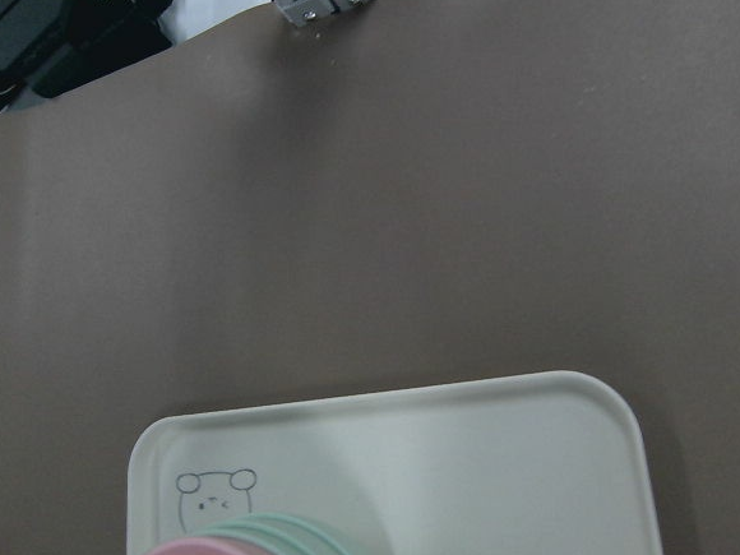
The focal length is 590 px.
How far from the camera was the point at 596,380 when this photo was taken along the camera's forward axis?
0.29 m

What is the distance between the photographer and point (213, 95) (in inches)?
16.94

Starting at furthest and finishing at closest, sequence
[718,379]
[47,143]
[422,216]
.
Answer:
[47,143] → [422,216] → [718,379]

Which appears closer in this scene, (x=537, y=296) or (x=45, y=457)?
(x=537, y=296)

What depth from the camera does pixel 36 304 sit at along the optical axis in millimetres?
464

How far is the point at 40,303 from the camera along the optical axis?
1.518 ft

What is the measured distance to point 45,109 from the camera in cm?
50.4

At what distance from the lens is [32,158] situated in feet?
1.63

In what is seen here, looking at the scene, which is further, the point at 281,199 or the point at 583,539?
the point at 281,199

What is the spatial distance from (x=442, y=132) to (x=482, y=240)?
0.07m

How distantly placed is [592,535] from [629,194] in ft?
0.56

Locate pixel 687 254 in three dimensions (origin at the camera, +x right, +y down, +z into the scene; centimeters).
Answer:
(15.7, -1.1, 29.0)

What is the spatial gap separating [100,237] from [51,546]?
0.723 ft

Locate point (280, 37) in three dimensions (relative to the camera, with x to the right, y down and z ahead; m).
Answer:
(-0.063, -0.168, 0.412)

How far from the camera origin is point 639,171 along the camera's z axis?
1.003 feet

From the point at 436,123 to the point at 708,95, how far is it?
0.477ft

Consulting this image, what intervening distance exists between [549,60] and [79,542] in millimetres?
433

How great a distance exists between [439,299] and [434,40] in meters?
0.16

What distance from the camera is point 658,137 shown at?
305mm

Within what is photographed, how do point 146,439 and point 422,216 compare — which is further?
point 146,439

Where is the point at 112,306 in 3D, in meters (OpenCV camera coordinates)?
(-0.187, 0.021, 0.432)

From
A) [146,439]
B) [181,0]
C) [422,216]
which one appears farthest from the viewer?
[181,0]

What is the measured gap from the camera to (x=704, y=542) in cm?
26.5
